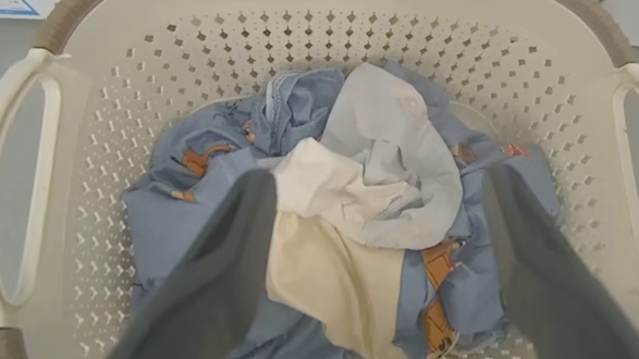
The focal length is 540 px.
Operator: Is point column 425, row 27 nearer to the camera than point column 454, row 83, or the other way round?
Robot: point column 425, row 27
Operator: Between point column 340, row 61 and point column 630, row 53, which is at greater depth?
Robot: point column 340, row 61
Operator: Point column 120, row 54 — depth?
Robot: 266 mm
Operator: I wonder if point column 77, row 111 is further away from the camera than point column 452, row 172. (Y/N)
Robot: N
Operator: Estimate the real-world distance between point column 120, row 54 and point column 452, row 172.
Robot: 182 mm
